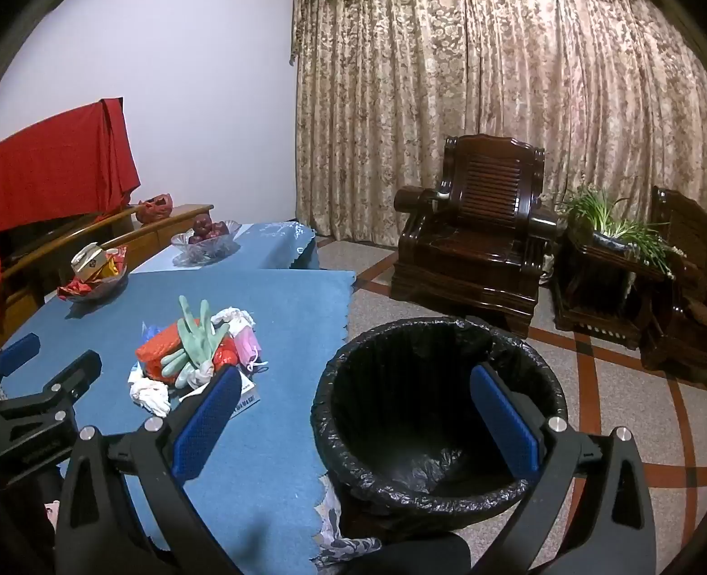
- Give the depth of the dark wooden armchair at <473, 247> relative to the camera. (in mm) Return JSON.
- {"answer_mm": 1302}
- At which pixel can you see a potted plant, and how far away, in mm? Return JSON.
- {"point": [621, 233], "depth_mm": 1123}
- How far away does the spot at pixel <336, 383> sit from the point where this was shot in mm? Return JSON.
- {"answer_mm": 358}
